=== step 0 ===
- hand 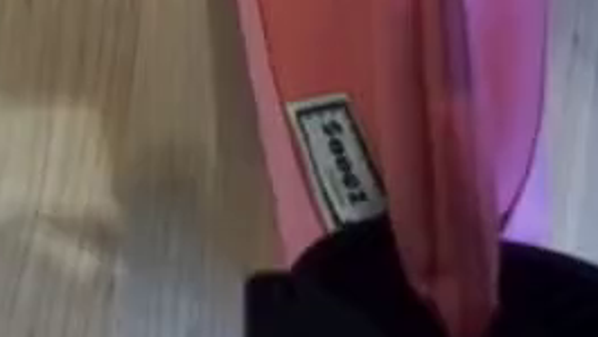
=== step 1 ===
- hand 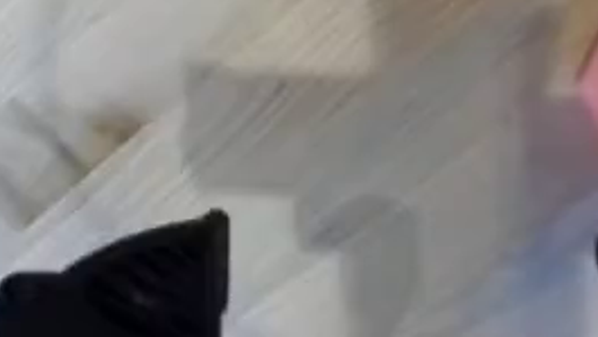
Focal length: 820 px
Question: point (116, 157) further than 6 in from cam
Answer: yes

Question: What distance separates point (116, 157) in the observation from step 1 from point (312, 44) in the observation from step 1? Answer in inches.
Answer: 3.8 in

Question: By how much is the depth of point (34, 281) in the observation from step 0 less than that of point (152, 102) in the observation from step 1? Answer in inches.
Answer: 4.6 in

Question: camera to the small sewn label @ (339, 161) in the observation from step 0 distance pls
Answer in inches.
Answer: 7.2 in

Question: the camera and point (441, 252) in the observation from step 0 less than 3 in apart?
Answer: no

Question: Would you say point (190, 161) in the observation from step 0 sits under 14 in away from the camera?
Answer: yes

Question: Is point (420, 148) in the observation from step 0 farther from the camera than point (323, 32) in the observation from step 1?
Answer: no

